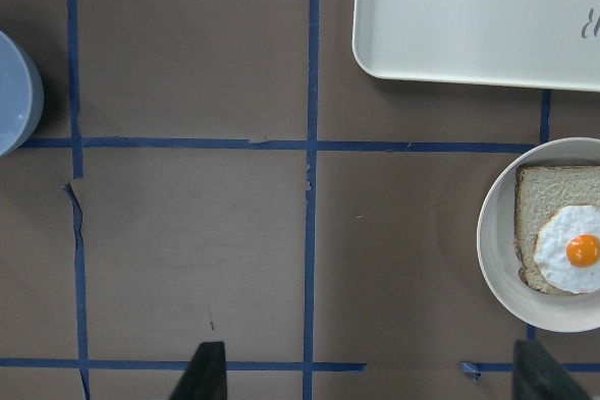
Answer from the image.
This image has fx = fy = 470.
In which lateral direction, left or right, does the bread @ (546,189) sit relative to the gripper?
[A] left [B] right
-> B
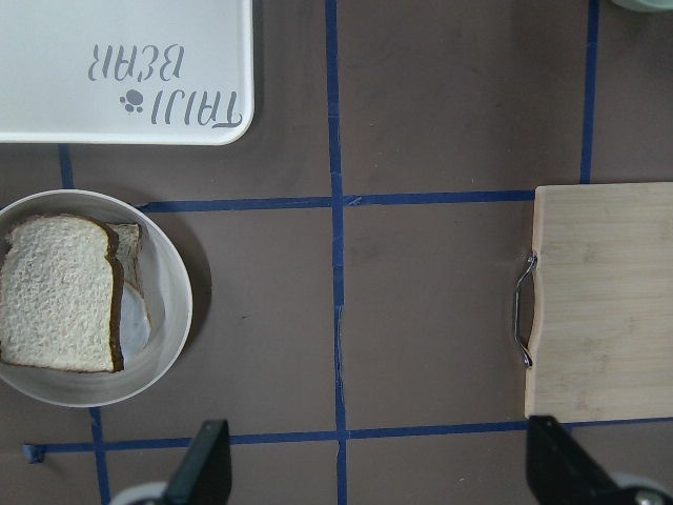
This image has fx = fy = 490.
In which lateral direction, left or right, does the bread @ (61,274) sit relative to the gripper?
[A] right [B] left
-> B
